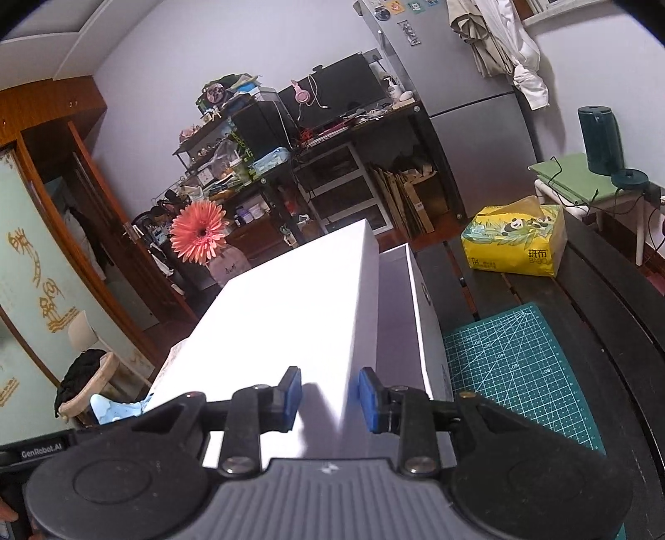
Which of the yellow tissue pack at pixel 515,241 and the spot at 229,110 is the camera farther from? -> The spot at 229,110
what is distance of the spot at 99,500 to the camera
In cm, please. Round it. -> Roughly 4 cm
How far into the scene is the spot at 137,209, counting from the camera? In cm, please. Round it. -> Roughly 233 cm
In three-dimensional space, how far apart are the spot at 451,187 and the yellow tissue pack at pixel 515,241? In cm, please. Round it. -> Roughly 140 cm
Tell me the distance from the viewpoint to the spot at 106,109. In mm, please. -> Roughly 1823 mm
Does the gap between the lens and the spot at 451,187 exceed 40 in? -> Yes
